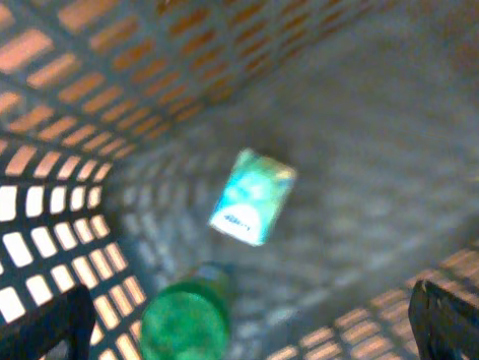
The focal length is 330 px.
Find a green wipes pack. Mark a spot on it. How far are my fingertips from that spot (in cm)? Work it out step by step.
Where the fingertips would meet: at (251, 300), depth ~ 9.5 cm
Green wipes pack: at (261, 178), depth ~ 28.8 cm
Forward = object depth - fingertip depth = 28.8 - 9.5 = 19.3 cm
Right of the fingertips ~ 0.6 cm
Down from the fingertips ~ -3.8 cm
Distance = sqrt(forward**2 + right**2 + down**2) = sqrt(19.3**2 + 0.6**2 + (-3.8)**2) = 19.7 cm
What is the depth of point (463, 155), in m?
0.309
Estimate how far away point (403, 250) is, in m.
0.311
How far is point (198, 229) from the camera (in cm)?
32.3
